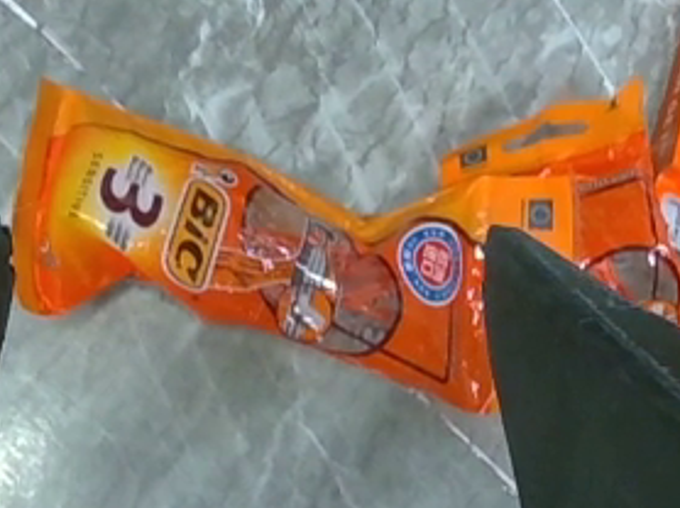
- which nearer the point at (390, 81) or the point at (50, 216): point at (50, 216)
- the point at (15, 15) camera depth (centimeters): 32
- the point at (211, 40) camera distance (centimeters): 33
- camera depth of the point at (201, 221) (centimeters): 28
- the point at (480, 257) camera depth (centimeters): 31
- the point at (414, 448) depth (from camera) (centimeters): 32
